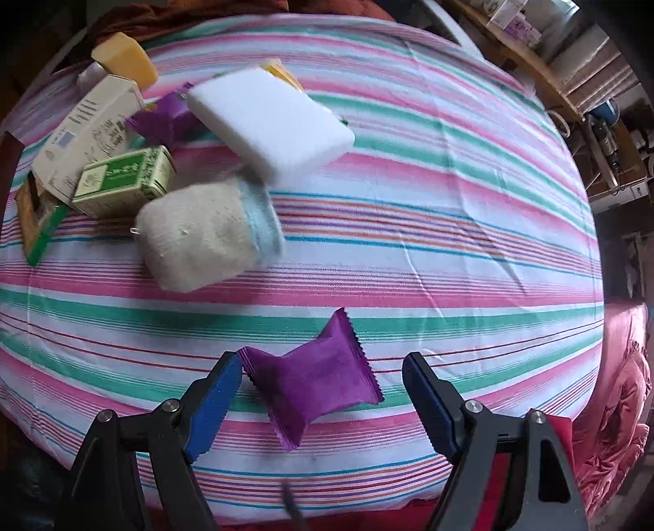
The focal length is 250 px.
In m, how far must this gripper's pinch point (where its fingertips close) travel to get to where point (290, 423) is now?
0.041

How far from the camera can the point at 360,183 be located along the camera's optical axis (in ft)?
0.531

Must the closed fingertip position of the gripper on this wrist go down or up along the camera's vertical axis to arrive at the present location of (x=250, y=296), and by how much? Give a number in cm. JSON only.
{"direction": "up", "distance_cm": 3.0}

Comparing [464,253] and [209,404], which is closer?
[209,404]

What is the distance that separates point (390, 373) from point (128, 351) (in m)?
0.169

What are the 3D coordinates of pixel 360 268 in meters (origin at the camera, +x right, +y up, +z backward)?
(0.024, 0.010, -0.153)

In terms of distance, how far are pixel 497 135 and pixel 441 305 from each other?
23.2cm

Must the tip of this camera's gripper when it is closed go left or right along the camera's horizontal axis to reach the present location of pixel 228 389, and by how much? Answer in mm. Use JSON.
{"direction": "left", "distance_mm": 41}

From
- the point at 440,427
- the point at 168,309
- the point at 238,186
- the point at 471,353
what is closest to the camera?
the point at 440,427

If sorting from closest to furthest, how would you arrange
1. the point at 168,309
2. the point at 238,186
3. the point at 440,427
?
the point at 440,427 → the point at 238,186 → the point at 168,309

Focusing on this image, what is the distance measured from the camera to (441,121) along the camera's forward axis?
0.610 feet

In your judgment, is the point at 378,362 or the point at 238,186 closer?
the point at 238,186

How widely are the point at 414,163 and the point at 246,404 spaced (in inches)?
8.14

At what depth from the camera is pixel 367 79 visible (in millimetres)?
178

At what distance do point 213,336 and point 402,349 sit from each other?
0.115 metres

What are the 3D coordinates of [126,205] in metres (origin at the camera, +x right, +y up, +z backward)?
(-0.125, 0.052, -0.121)

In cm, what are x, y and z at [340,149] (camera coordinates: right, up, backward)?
(1.1, 7.3, -12.0)

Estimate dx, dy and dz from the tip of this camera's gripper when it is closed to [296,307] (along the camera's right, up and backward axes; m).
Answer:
(-0.015, 0.024, -0.014)

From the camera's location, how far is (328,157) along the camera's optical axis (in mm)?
118

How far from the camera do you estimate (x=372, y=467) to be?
0.135 metres

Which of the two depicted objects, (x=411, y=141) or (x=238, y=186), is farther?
(x=411, y=141)

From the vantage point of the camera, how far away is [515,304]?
17.3 cm

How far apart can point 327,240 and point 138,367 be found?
14.6cm

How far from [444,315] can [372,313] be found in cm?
5.5

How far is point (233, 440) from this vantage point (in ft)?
0.409

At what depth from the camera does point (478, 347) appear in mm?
160

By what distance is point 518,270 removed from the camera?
17.9 centimetres
